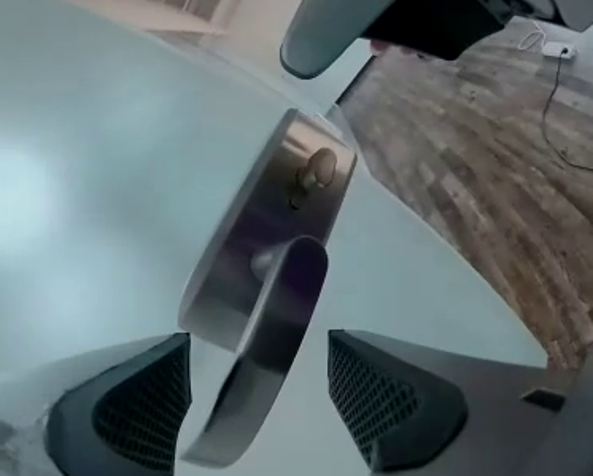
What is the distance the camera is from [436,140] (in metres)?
1.565

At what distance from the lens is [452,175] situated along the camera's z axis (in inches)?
52.09

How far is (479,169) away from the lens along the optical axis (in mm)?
1168

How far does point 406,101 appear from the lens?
2168 mm

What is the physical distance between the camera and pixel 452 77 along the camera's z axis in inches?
65.12

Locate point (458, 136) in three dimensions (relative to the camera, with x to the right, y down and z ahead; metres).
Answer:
(1.096, -0.646, 1.391)

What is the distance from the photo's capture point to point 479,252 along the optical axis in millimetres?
991

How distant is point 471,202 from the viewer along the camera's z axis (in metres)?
1.139

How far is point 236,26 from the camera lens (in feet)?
10.106

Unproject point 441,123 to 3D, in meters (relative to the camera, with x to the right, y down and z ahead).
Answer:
(1.117, -0.835, 1.595)

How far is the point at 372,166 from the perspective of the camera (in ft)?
7.075

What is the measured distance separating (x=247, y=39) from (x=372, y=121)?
105.63 inches

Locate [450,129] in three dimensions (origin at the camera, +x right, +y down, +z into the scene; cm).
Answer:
(110.6, -73.0, 147.8)

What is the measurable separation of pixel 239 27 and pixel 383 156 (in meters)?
3.432
